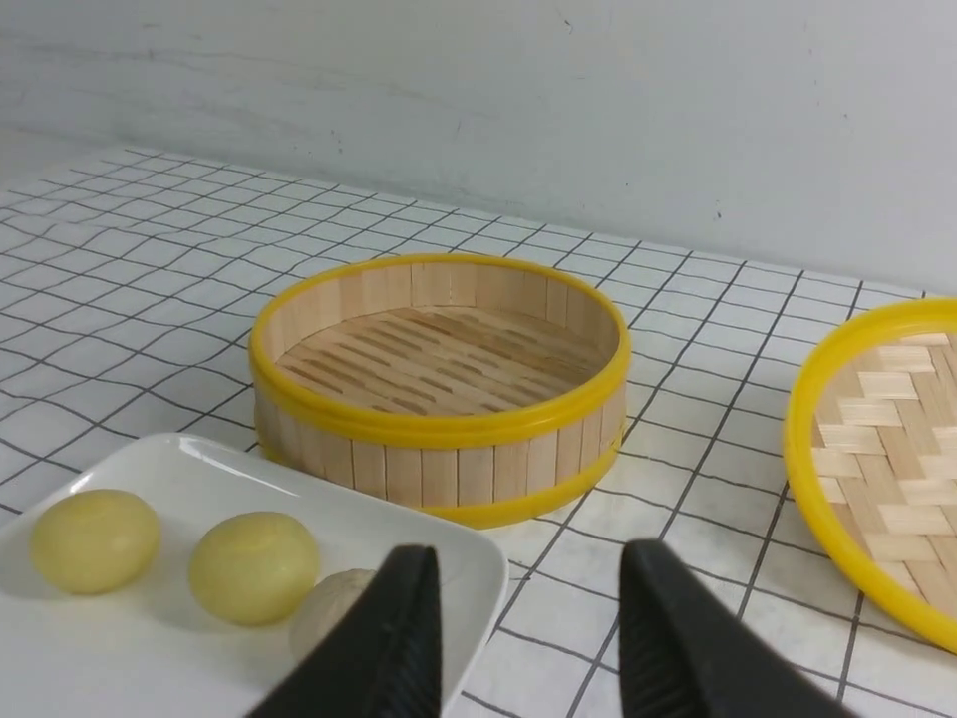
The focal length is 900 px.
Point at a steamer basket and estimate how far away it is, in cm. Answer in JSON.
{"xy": [440, 360], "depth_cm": 58.3}
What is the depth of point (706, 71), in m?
0.75
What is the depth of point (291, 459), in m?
0.49
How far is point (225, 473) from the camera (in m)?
0.49
